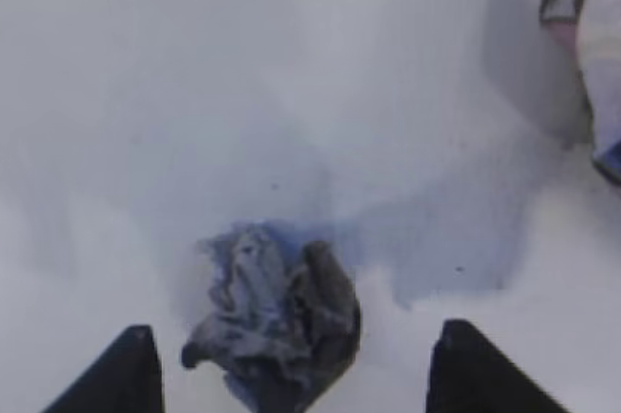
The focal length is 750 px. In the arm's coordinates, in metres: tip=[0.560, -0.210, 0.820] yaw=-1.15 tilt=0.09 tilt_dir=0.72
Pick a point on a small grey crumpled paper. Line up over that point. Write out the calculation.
Small grey crumpled paper: pixel (273, 319)
Where the gripper would land: (289, 344)
Gap right in the picture ≈ -0.002 m
Gap up in the picture ≈ 0.004 m
Picture right, in the arm's axes = (cos(yaw), sin(yaw)) = (cos(-1.15), sin(-1.15)) = (0.408, -0.913)
Picture up, in the arm's axes = (-sin(yaw), cos(yaw)) = (0.913, 0.408)
Move = gap right × picture right + gap up × picture up = -0.002 × (0.408, -0.913) + 0.004 × (0.913, 0.408) = (0.003, 0.003) m
Target = tip + move = (0.560, -0.210) + (0.003, 0.003) = (0.563, -0.207) m
Distance to move = √(0.003² + 0.003²) = 0.004 m
Lined up already (within 0.02 m)? 0.004 < 0.02, so yes
